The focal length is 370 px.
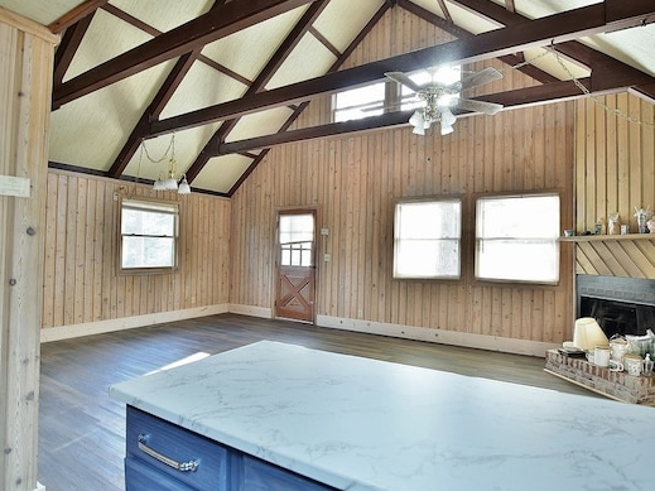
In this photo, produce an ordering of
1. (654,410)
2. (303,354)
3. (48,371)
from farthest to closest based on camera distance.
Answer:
(48,371)
(303,354)
(654,410)

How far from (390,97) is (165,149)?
401cm

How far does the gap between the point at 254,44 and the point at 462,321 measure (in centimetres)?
531

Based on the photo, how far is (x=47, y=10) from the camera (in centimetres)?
190

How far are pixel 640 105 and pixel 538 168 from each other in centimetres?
126

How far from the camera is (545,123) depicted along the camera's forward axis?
495 centimetres

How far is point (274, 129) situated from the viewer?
7482 mm

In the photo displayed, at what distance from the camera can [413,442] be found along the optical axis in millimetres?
817

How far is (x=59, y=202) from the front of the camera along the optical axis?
5.67 meters

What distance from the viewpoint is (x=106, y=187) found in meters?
6.22

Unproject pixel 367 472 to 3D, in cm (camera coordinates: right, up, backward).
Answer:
(8, -44, -71)

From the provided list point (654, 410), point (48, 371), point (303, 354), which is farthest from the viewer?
point (48, 371)

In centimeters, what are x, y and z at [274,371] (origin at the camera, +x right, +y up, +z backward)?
(-18, -44, -129)

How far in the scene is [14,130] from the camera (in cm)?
191

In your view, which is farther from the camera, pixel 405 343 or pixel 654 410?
pixel 405 343

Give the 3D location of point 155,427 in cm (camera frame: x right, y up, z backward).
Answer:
(-48, -51, -106)

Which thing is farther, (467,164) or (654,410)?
(467,164)

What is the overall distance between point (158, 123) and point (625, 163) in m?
6.26

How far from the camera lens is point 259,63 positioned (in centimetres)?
604

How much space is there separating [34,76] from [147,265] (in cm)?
526

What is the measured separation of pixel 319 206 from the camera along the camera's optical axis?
7.05m

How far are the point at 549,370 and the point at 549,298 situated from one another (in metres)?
1.07

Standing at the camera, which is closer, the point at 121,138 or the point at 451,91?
the point at 451,91
